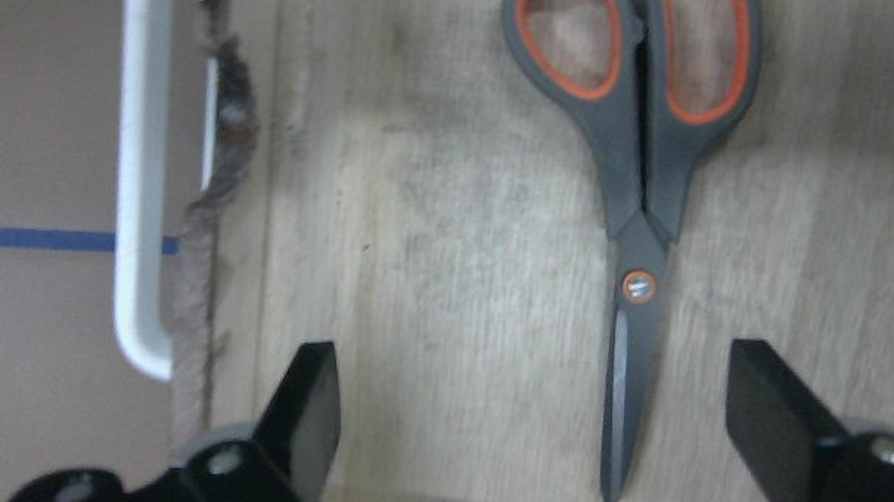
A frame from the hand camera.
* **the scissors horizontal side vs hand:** Right
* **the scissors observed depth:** 21.1 centimeters
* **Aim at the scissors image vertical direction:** Up
